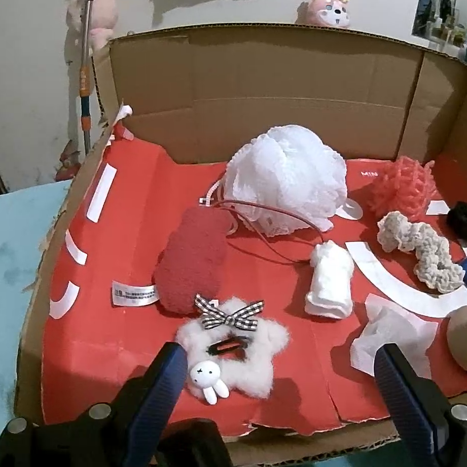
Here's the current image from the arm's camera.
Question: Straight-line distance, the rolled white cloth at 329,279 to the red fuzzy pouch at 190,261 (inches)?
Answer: Approx. 3.3 in.

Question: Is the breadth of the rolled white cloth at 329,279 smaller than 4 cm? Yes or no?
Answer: Yes.

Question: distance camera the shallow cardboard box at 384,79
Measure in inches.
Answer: Approx. 9.7 in.

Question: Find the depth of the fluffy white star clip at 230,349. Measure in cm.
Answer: Approx. 16.6 cm.

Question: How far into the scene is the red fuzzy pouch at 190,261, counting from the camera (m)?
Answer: Approx. 0.182 m.

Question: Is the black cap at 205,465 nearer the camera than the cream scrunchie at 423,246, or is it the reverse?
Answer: The black cap.

